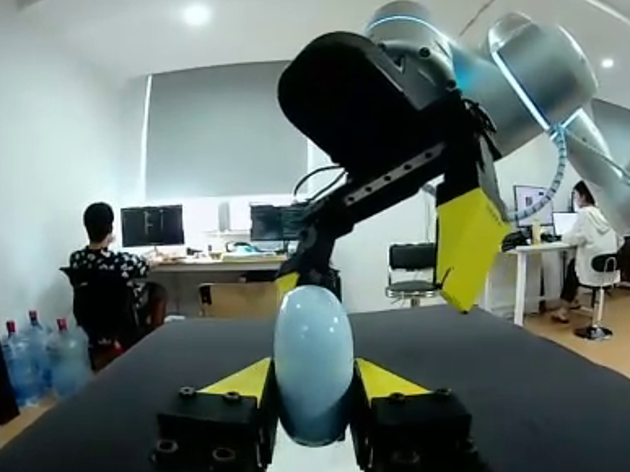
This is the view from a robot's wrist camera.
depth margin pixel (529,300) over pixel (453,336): 2.24 m.
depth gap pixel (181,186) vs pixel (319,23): 0.59 m.
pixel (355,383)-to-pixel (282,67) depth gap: 2.78 m.
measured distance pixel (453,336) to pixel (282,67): 2.96 m.
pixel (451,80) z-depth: 0.24 m.
